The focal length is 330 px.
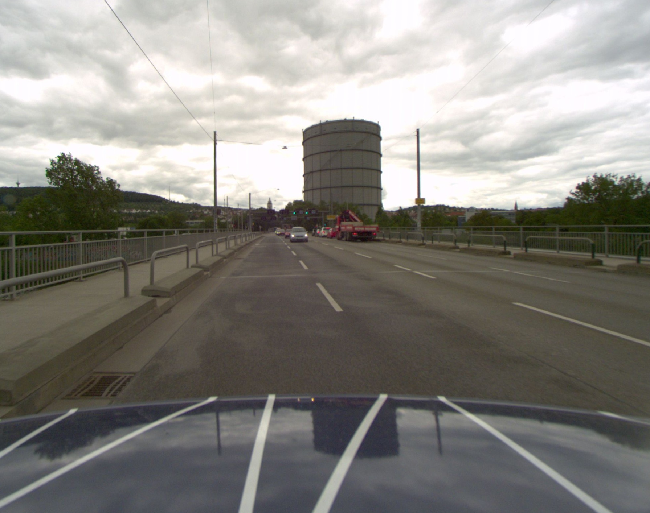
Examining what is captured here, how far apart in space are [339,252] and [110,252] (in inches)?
467

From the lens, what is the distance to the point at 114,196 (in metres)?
68.9

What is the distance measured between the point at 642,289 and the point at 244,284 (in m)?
9.87

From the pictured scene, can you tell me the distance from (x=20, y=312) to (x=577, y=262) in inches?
641

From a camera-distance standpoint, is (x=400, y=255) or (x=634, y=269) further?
(x=400, y=255)

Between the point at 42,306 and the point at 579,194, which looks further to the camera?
the point at 579,194

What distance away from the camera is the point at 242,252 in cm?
2060

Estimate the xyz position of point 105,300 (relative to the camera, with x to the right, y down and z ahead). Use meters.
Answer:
(-4.70, 0.95, 6.46)

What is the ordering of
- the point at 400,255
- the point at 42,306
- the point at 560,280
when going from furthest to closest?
the point at 400,255 > the point at 560,280 > the point at 42,306

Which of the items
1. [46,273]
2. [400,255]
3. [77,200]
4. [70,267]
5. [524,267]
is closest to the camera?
[46,273]

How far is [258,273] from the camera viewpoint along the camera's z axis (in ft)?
38.6

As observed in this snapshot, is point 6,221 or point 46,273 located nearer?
point 46,273

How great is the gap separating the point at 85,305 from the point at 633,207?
110m

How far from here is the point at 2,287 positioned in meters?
5.31

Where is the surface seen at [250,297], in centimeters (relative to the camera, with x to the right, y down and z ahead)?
(-186, 98, 786)

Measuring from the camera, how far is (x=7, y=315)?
16.7 ft

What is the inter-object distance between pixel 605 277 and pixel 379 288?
742 cm

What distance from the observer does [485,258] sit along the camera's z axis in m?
16.6

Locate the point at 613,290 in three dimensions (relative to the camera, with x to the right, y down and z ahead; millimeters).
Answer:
(6718, 744, 9267)

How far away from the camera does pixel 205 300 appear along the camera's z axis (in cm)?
751

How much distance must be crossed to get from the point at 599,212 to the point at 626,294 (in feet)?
310

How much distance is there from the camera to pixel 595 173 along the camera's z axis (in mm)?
87971

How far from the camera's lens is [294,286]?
9.01 meters
